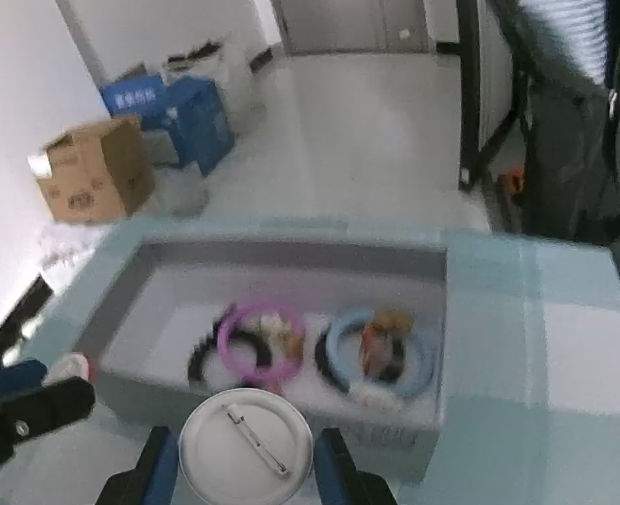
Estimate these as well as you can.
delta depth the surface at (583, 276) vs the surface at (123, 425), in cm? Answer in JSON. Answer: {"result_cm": 3.4}
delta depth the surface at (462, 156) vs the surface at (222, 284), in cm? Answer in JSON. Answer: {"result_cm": 69.3}
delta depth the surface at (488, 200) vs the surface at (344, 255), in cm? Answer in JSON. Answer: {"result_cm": 75.8}
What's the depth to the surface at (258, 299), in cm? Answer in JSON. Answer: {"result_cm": 25.0}
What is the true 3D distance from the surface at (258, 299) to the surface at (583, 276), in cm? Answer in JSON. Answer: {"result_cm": 22.7}
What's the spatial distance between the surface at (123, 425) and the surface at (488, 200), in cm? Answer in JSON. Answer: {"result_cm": 98.1}
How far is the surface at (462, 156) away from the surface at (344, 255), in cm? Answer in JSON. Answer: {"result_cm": 84.8}
